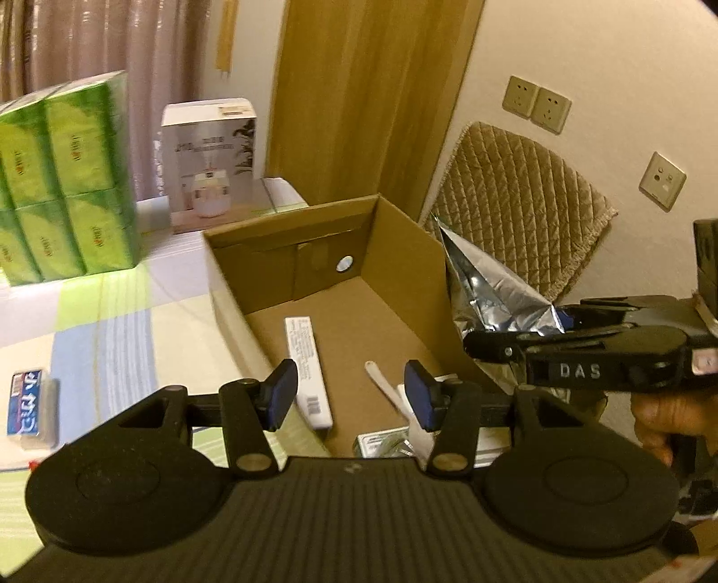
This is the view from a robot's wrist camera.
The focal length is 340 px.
Estimate how far from the lens the point at (305, 91) is. Report lengths in inches. 21.6 in
Is the point at (585, 428) or the point at (397, 148) the nearer one? the point at (585, 428)
What is the true 3D distance from the point at (305, 91) to the point at (585, 428) in inches? 25.5 in
Which is at a greater distance from the camera, the point at (207, 222) or the point at (216, 353)? the point at (207, 222)
Please tell me the depth of the point at (434, 285) as seen from the camera. Report lengths in inches. 13.9 in
